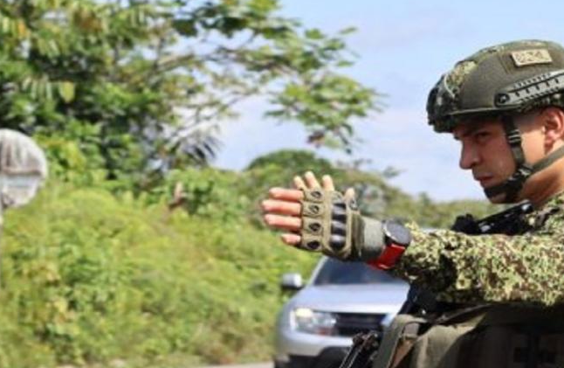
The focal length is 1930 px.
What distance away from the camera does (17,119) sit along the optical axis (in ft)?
88.4

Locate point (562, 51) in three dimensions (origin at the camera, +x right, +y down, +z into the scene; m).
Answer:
(0.55, -0.26, 3.77)

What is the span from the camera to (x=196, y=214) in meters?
29.2

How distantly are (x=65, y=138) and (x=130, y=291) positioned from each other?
20.6 ft

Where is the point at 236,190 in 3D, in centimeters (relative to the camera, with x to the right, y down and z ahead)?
(-73, 11, 3065)

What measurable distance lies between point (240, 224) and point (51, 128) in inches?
151

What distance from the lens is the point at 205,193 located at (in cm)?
2949

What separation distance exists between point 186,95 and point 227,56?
0.95 m

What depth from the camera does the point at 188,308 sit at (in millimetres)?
21912

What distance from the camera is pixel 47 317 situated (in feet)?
61.7

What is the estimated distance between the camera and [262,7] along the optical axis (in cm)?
2976

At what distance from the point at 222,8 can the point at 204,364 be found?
31.4 ft

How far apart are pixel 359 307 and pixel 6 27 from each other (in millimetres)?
8000

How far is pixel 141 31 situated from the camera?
27.7 m

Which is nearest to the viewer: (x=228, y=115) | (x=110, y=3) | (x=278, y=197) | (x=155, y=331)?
(x=278, y=197)

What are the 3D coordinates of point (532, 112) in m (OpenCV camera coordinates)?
(0.48, -0.14, 3.70)

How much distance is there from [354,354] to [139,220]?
22.1 m

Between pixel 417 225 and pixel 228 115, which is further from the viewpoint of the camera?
pixel 228 115

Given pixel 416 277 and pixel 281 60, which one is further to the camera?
pixel 281 60

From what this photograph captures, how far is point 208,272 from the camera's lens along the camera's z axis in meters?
25.7

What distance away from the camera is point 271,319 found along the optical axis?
2381 centimetres

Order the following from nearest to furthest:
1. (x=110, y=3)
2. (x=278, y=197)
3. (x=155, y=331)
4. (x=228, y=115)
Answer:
1. (x=278, y=197)
2. (x=155, y=331)
3. (x=110, y=3)
4. (x=228, y=115)

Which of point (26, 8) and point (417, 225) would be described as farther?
point (26, 8)
